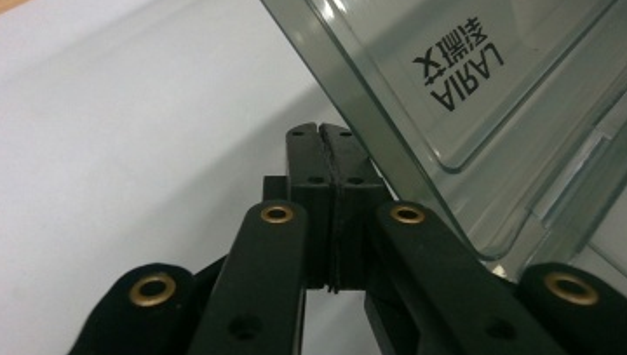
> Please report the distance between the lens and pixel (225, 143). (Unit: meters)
~0.144 meters.
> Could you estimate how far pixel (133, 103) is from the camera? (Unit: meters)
~0.151 meters.
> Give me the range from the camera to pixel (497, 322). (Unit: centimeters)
~5.4 centimeters.
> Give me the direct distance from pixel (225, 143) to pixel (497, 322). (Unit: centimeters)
~11.3 centimeters.
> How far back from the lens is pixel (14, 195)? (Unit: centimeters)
~12.9 centimeters.
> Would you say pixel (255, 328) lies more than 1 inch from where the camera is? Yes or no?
Yes.
